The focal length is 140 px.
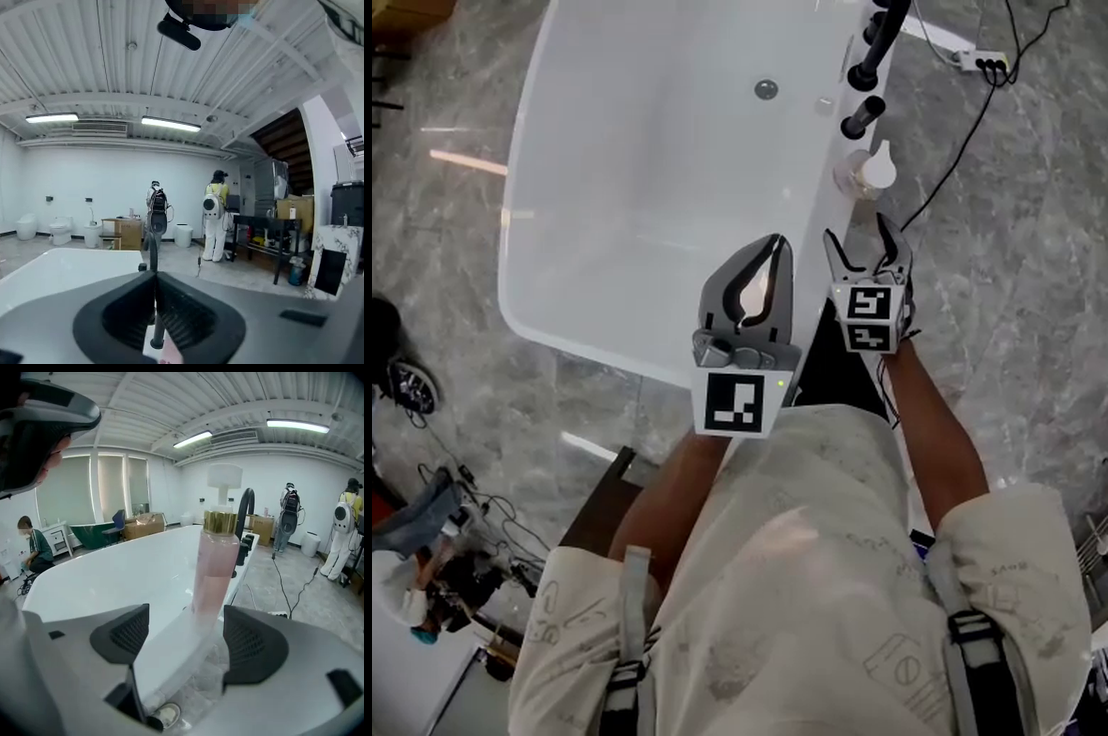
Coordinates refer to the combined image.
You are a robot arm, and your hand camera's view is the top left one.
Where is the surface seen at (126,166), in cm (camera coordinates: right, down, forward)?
(-150.1, -45.1, 365.9)

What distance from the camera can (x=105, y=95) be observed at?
2107mm

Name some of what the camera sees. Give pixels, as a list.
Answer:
- black tap (154, 255)

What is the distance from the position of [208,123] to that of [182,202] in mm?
2187

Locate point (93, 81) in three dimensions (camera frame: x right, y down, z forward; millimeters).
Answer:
(-1360, -1726, 1834)

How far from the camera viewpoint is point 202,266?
2.211 metres

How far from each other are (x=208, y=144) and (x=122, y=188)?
9.557 ft

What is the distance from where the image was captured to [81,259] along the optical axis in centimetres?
83.2

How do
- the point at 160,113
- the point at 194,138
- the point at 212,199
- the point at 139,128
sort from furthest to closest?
1. the point at 194,138
2. the point at 139,128
3. the point at 160,113
4. the point at 212,199

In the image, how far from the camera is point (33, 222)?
2267mm

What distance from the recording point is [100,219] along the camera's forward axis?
10.548ft

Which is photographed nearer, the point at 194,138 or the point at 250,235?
the point at 250,235

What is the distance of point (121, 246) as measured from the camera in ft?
8.213

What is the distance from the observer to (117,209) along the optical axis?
11.181ft

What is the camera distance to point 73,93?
1912mm

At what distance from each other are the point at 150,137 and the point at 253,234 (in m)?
3.748

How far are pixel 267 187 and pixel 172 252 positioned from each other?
96.19 inches

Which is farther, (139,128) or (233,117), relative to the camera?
(139,128)
